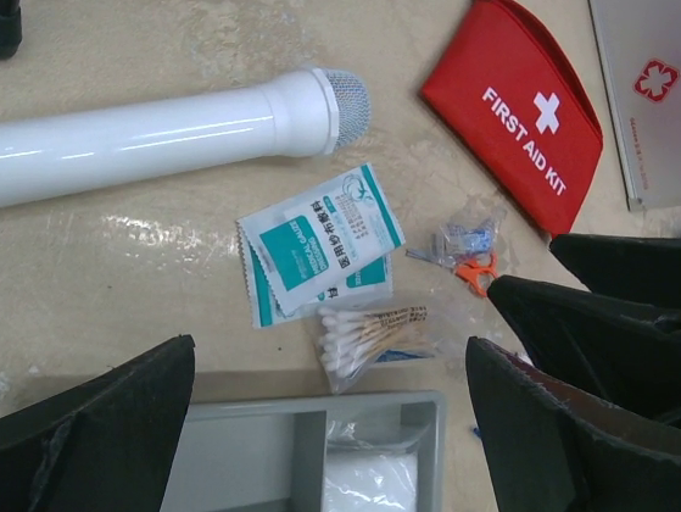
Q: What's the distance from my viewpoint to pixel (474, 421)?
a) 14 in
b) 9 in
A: a
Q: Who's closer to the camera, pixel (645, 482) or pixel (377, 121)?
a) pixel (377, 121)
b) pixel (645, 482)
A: b
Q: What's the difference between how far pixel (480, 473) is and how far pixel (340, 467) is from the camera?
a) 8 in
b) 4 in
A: b
